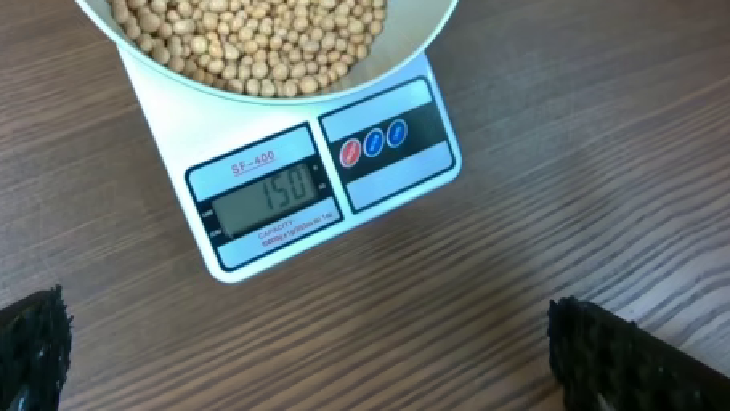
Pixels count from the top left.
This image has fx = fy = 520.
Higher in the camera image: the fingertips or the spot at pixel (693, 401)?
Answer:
the fingertips
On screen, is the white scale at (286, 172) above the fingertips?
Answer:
yes
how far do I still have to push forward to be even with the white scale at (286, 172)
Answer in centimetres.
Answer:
16.1 cm
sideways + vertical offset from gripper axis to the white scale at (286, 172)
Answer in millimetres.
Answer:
18 mm to the left and 60 mm down
